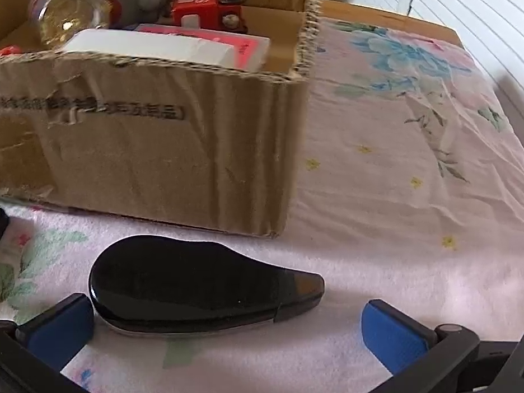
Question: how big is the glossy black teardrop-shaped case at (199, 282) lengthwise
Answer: 8.5 centimetres.

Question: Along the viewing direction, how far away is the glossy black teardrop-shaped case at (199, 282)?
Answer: 14.2 centimetres.

